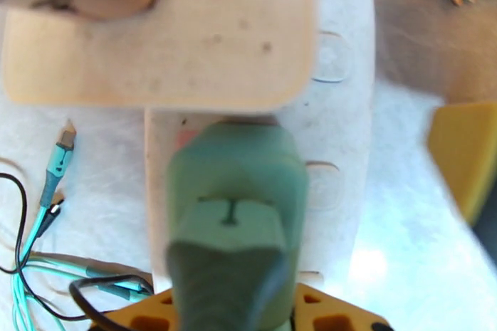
Asked to hand over the right-hand one of the two as seen in the picture, which would you give, the white power strip located at column 344, row 92 or the green plug located at column 233, row 192?
(A) the green plug
(B) the white power strip
(B)
Scanning the photo from the right edge inward, does the green plug located at column 233, row 192 show up earlier than the white power strip located at column 344, row 92?
(A) no
(B) yes
(A)
Suppose a cable pulls the green plug located at column 233, row 192 and the white power strip located at column 344, row 92 toward the lens at the same speed. Does the green plug located at column 233, row 192 arrive first?
(A) no
(B) yes
(B)
